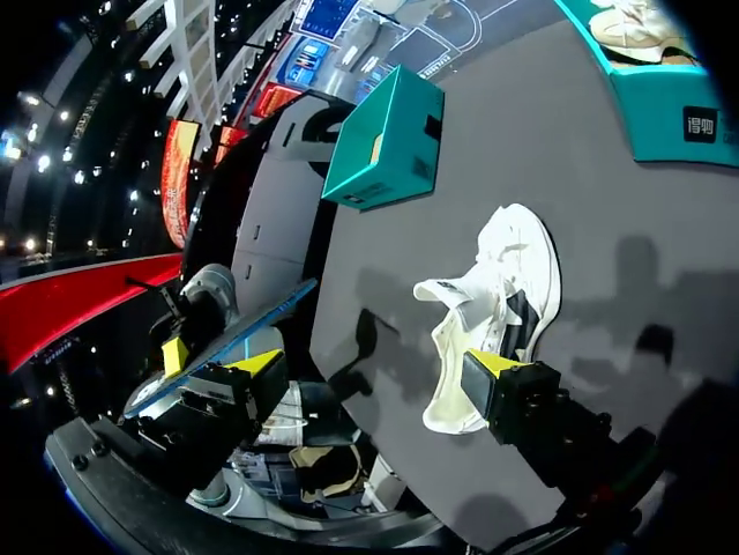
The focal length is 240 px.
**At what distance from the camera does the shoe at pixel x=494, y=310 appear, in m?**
about 0.212 meters

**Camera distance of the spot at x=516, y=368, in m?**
about 0.073 meters

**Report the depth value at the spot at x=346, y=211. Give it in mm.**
about 928 millimeters

